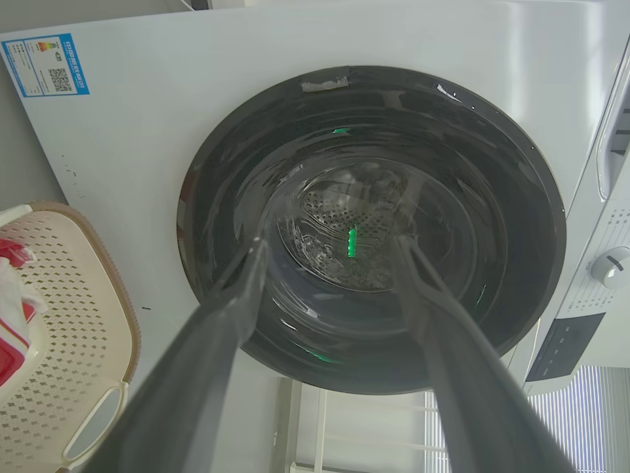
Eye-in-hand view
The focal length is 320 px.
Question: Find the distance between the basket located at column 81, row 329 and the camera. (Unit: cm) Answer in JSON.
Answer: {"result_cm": 51.3}

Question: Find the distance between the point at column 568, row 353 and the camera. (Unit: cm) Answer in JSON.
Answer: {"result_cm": 52.9}

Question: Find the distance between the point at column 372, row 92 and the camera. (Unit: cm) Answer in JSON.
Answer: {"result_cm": 31.7}

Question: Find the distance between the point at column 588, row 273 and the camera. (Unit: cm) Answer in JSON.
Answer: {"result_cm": 43.7}

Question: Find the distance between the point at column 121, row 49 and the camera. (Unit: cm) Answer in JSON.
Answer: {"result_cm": 38.9}

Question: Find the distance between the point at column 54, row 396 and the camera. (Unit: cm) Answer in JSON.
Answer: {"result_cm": 48.3}

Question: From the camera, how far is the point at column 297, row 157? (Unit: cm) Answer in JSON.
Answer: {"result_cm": 38.3}

